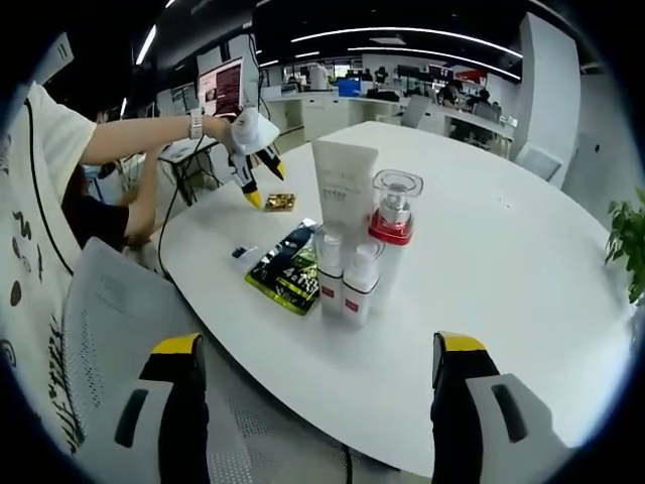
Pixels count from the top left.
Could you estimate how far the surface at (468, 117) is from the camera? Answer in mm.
It's roughly 1769 millimetres from the lens.

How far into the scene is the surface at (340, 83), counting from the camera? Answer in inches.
Depth: 84.7 inches.

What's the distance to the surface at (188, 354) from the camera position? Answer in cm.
Looks like 7.5 centimetres.

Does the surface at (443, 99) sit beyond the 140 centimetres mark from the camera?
yes

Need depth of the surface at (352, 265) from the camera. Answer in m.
That's 0.174 metres.

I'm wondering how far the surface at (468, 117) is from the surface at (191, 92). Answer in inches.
They're about 212.3 inches apart.

